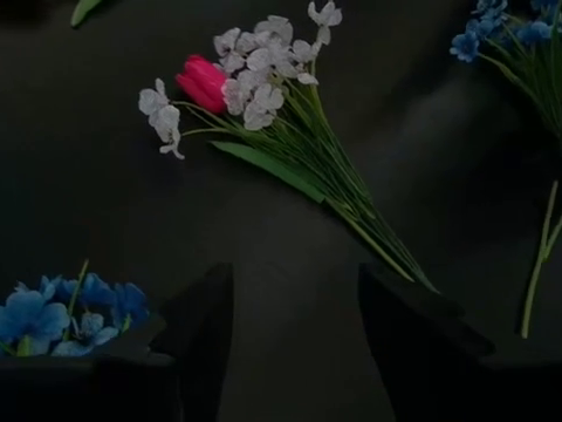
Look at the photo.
depth reading for the spot at (x=454, y=202) ... 38.0 cm
the spot at (x=83, y=246)/the spot at (x=542, y=318) farther from lens ... the spot at (x=542, y=318)
the spot at (x=368, y=277) compared to the spot at (x=212, y=104), nearer ... the spot at (x=368, y=277)
